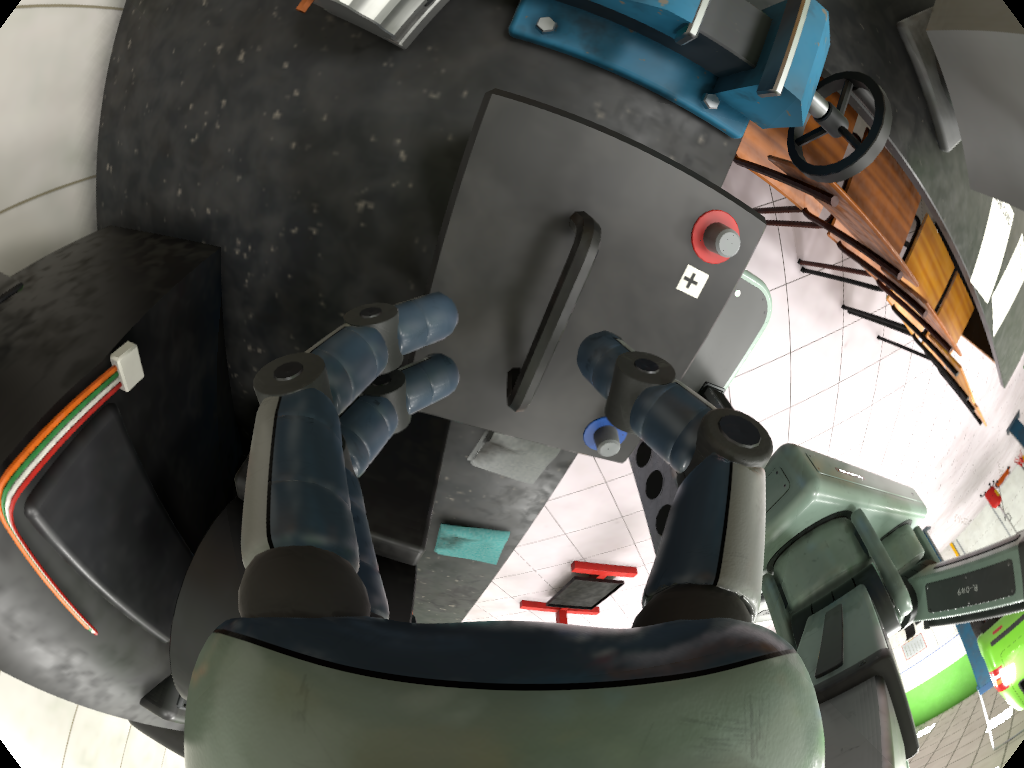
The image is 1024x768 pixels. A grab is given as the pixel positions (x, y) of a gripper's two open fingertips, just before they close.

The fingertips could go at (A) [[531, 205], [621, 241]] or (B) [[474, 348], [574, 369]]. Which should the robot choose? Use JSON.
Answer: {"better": "B", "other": "off_balance"}

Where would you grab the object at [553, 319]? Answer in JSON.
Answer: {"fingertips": [[518, 296], [576, 316]]}

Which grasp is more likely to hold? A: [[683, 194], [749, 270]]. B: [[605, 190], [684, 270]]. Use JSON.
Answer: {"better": "A", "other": "misses"}

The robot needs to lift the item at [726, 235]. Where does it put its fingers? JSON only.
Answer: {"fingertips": [[702, 267], [728, 206]]}

